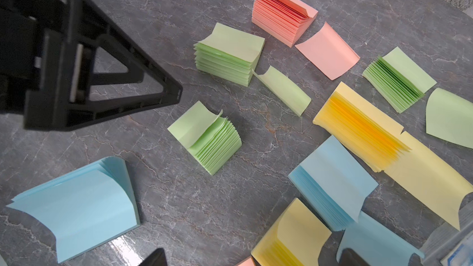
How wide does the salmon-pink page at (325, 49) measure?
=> Best guess: 7.7 centimeters.
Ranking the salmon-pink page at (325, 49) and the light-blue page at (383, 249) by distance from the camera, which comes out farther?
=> the salmon-pink page
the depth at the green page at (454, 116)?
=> Looks like 28.0 centimeters.
